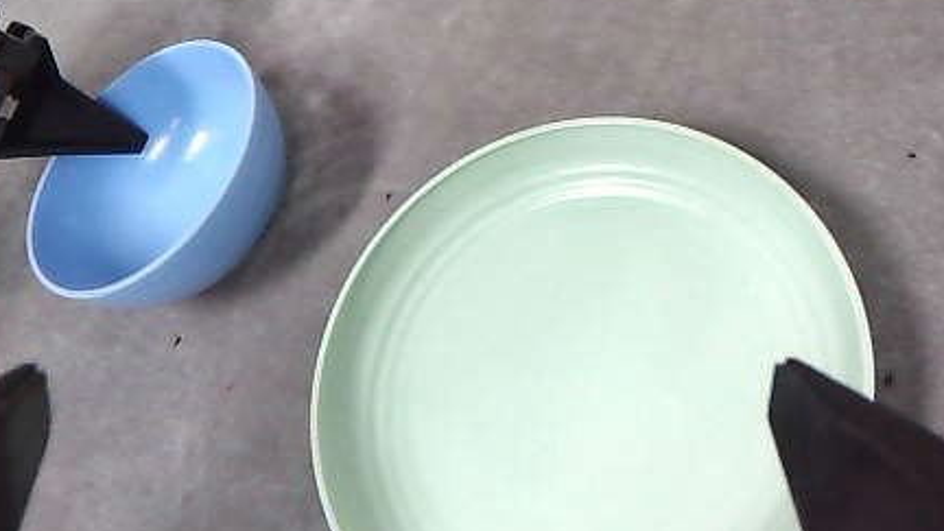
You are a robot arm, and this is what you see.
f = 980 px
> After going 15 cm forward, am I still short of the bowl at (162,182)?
Yes
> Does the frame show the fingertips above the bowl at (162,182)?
No
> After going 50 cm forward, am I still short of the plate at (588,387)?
No
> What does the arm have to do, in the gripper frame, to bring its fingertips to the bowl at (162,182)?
12.5 cm to the left; 12.1 cm down; 35.6 cm forward
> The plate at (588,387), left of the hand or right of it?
Right
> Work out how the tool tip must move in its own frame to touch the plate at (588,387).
6.5 cm to the right; 13.5 cm down; 19.8 cm forward
